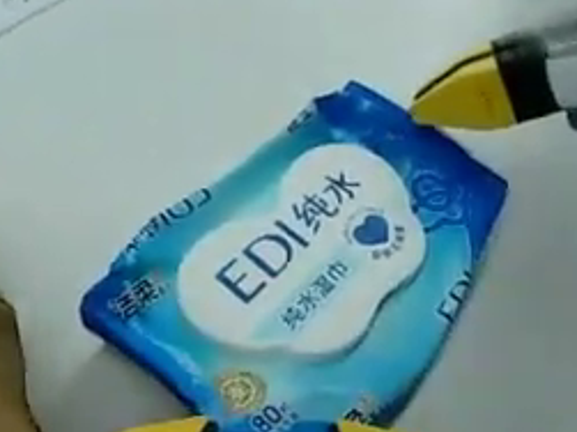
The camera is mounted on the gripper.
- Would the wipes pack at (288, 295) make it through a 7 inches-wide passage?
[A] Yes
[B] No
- [A]
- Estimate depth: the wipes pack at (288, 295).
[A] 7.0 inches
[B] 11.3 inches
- [A]
